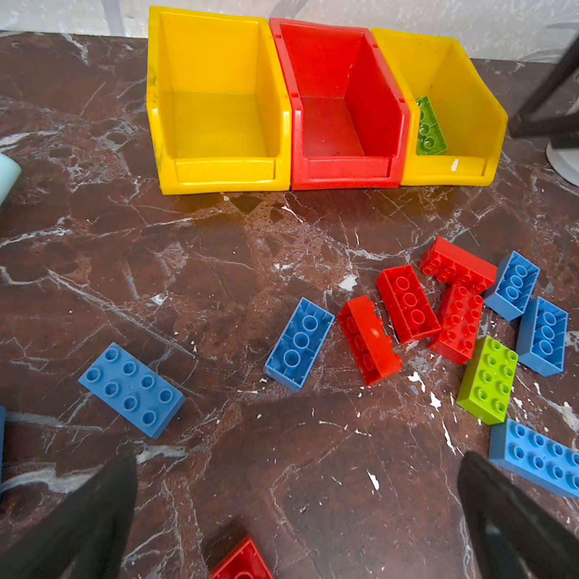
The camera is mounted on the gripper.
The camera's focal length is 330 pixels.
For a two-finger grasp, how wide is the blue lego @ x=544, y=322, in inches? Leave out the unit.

1.7

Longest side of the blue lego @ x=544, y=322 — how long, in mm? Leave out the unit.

72

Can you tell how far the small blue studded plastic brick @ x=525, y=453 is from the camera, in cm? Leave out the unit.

25.0

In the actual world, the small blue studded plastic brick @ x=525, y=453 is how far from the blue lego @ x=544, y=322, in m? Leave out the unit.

0.124

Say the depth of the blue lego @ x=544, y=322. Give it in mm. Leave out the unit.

311

